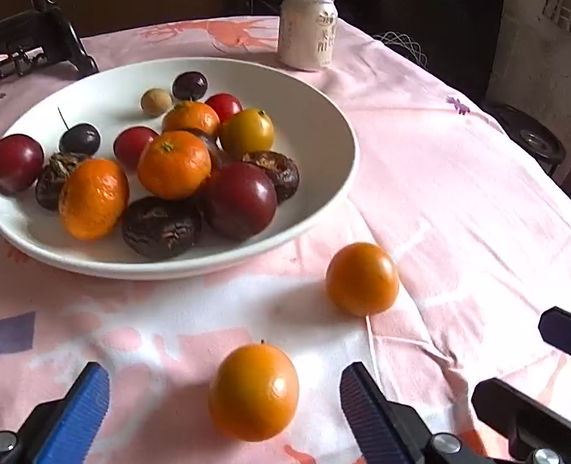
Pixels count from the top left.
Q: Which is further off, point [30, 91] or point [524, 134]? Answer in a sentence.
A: The farther one is point [524, 134].
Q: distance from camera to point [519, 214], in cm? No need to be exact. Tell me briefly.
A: Maybe 27cm.
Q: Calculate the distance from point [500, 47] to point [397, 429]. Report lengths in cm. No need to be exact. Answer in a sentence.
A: I'd say 160cm.
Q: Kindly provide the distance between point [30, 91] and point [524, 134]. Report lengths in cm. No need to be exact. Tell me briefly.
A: About 140cm, straight-line.
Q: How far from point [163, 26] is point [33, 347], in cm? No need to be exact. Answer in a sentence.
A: It's about 54cm.
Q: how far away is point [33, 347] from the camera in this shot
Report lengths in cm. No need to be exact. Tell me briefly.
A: Looks like 15cm.
